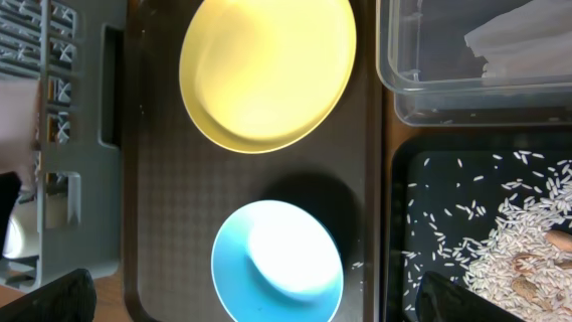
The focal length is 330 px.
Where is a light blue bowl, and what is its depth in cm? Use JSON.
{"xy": [279, 301], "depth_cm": 31.5}
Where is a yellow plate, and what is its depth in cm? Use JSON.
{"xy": [268, 51], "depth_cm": 32.6}
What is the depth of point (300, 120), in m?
0.310
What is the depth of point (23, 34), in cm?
42.9
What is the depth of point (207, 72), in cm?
35.7
